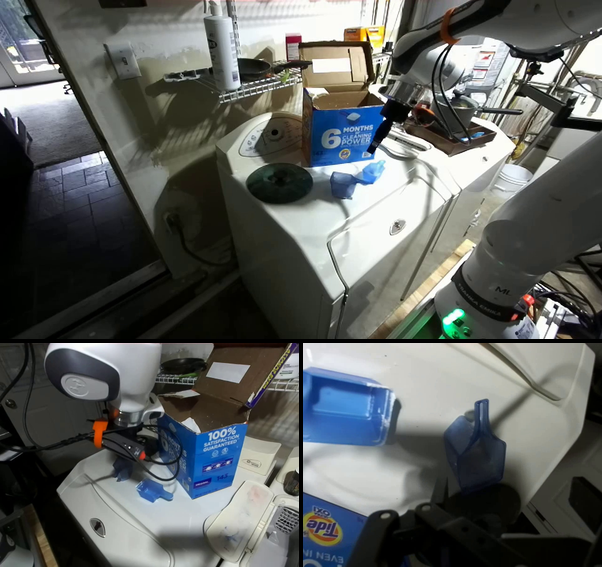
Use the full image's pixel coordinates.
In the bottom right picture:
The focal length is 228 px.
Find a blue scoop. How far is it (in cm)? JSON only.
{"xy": [341, 411], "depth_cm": 23.6}
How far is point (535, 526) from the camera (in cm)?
174.6
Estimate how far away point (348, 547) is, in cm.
26.1
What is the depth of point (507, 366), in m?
0.316
